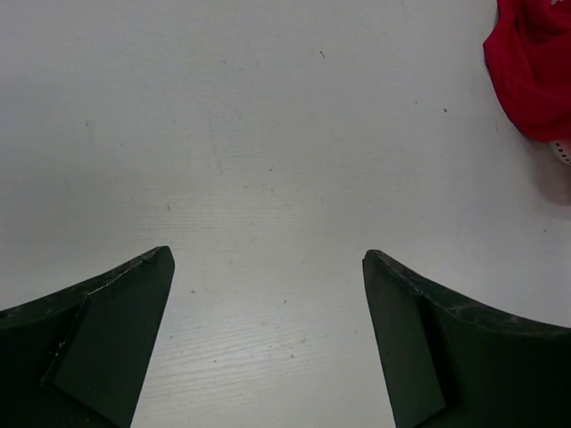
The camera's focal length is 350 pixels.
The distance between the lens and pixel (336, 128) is 41.4 cm.
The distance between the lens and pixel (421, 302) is 8.9 cm.
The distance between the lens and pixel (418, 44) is 49.2 cm.
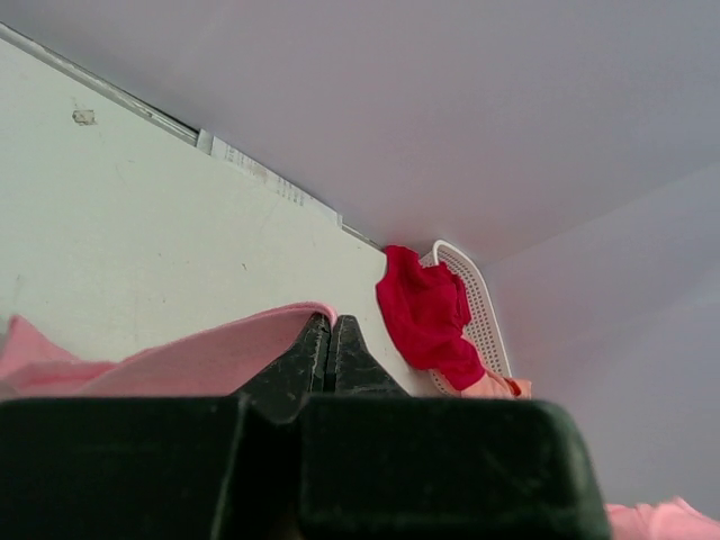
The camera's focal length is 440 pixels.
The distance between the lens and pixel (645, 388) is 81.3 cm.
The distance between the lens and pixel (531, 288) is 102.5 cm.
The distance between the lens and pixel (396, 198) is 87.6 cm.
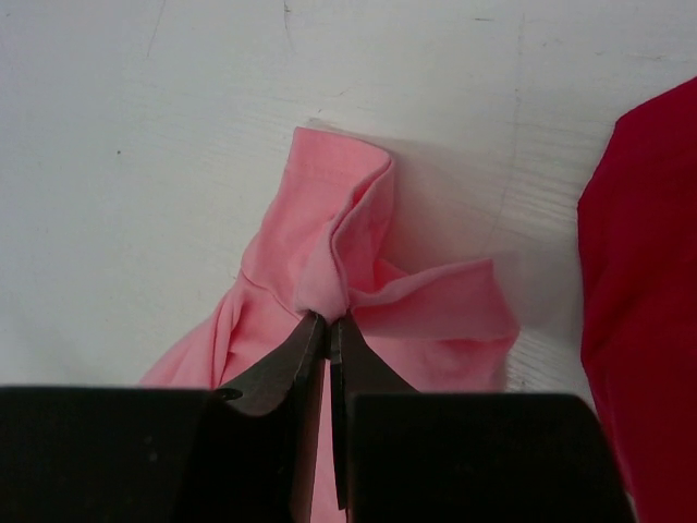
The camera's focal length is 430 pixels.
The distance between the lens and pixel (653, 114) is 14.3 cm.
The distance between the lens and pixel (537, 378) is 18.0 cm.
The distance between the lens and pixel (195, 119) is 26.7 cm.
